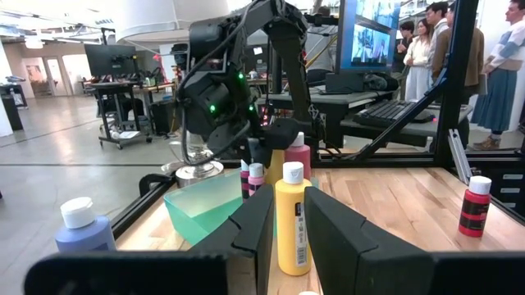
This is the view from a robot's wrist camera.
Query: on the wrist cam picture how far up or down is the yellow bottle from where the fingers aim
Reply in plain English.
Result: Estimate: 0.152 meters down.
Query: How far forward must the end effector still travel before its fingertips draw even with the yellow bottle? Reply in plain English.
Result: 0.203 meters or so.
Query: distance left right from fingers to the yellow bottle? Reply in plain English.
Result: I'd say 0.026 meters to the right.
